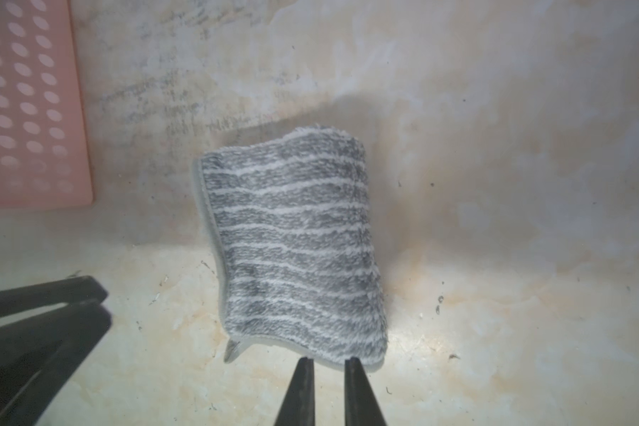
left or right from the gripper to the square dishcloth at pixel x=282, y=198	left
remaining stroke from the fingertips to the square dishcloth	6.4cm
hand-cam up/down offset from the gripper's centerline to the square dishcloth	up by 3.7cm
